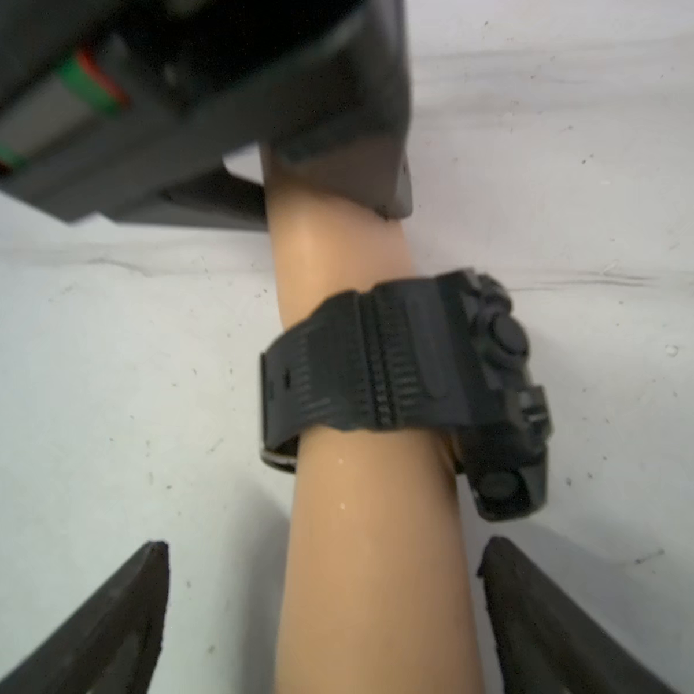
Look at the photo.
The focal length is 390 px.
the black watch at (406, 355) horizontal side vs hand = right
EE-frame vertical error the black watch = up 2.0 inches
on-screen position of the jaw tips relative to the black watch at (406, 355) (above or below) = below
